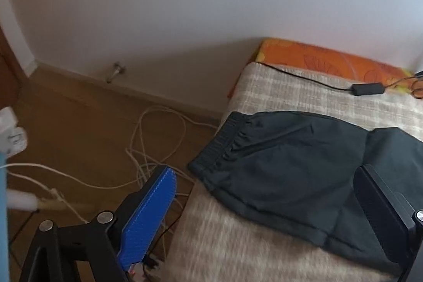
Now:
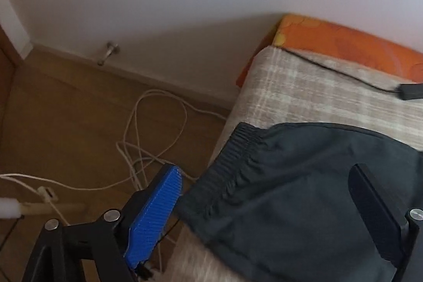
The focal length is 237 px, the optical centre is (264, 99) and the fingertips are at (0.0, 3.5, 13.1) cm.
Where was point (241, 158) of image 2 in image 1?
[234, 132]
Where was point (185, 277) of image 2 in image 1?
[195, 219]
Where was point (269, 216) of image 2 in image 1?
[255, 170]
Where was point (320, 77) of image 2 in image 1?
[290, 82]
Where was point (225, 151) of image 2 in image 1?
[223, 127]
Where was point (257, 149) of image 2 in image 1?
[246, 126]
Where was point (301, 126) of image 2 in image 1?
[276, 113]
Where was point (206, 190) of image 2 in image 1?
[212, 153]
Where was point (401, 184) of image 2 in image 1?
[353, 152]
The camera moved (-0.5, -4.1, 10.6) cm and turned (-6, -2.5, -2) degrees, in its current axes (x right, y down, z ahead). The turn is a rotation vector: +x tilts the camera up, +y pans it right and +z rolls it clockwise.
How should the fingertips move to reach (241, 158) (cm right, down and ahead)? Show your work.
Match in image 1: (234, 132)
Lens distortion: small
Corrected for the turn = (234, 132) rotated by (6, 2.5, 2) degrees = (244, 106)
Shift in y = 106 - 158 = -52 px
Pixels from centre = 106 - 99 = 7 px
Depth = (focal length × move down - pixels from centre × move ahead) / shift = (237 × (-4.1) - 7 × 10.6) / (-52) = (-971.7 - 74.2) / (-52) = -1045.9 / (-52) = 20.1 cm
Right of the camera ≈ -2.1 cm
Down from the camera ≈ 5.2 cm
From the fingertips = (right, down, depth) - fingertips = (-2.1, 5.2, 20.1) - (0.0, 3.5, 13.1) = (-2.1, 1.7, 7.0) cm
Between the fingers? no
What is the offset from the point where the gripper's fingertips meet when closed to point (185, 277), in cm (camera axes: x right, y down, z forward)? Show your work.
Match in image 1: (195, 219)
Lens distortion: too large to triangulate
Estimated depth ≈ 15.2 cm
Right of the camera ≈ -6.7 cm
Down from the camera ≈ 15.3 cm
From the fingertips = (right, down, depth) - fingertips = (-6.7, 15.3, 15.2) - (0.0, 3.5, 13.1) = (-6.7, 11.8, 2.1) cm
Between the fingers? no
